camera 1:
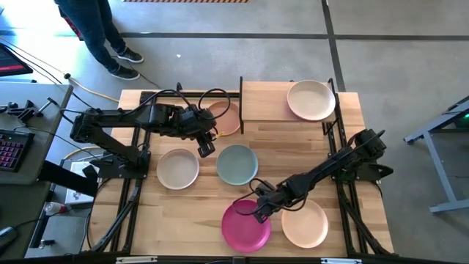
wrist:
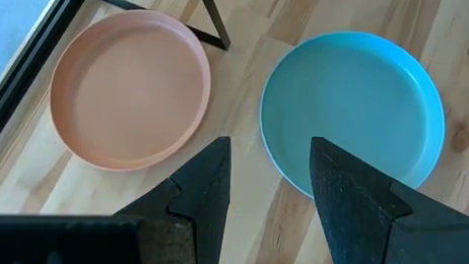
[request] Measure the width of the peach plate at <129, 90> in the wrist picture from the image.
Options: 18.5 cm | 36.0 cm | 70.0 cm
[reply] 18.5 cm
